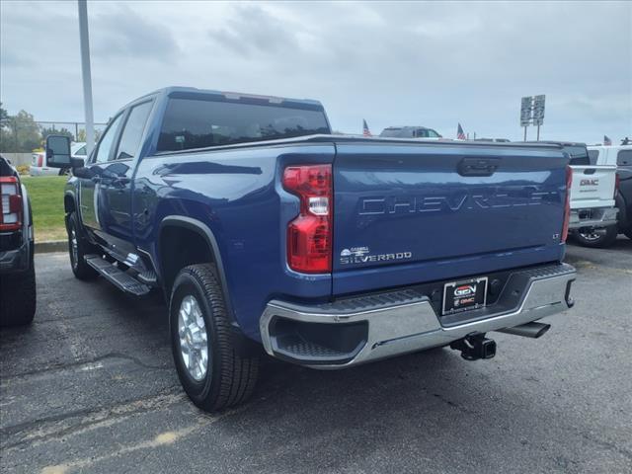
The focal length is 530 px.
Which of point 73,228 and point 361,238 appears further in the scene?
point 73,228

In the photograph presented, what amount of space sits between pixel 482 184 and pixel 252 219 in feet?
4.15

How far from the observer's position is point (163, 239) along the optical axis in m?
3.63

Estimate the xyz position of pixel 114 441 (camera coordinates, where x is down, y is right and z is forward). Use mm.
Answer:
(1116, -1100, 2885)

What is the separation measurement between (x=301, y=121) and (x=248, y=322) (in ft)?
9.19

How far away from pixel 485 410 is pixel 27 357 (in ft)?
11.1

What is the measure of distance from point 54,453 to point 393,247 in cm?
206

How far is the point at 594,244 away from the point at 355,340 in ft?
27.9

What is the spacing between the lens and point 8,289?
14.9 ft

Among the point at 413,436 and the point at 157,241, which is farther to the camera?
the point at 157,241

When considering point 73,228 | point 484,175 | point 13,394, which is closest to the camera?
point 484,175

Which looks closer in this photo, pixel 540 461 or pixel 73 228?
pixel 540 461

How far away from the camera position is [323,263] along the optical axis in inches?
94.6

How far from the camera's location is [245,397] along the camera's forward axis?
3.11m

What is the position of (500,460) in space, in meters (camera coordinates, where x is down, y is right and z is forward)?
(1.14, 0.94, 2.71)

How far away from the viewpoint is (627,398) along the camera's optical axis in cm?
341

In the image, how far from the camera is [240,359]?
2947mm

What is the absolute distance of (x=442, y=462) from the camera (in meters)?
2.69

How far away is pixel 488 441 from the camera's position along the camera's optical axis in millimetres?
2883

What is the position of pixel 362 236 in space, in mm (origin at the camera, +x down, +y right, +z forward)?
(-2, 219, 2475)

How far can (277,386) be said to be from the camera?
3.55m

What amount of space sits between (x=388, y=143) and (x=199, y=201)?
1.13 metres

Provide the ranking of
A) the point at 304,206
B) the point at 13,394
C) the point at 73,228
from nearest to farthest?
the point at 304,206
the point at 13,394
the point at 73,228
